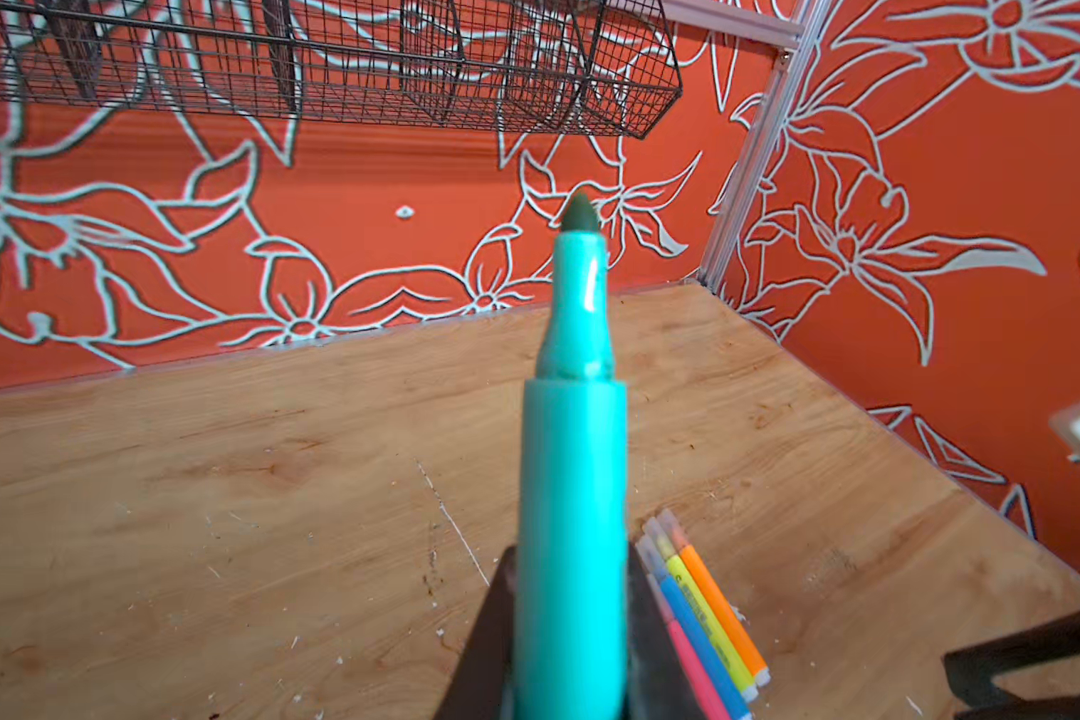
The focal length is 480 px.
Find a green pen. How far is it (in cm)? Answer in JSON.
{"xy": [572, 477], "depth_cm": 6.0}
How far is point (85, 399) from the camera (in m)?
0.432
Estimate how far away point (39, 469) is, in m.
0.375
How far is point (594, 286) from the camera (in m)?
0.064
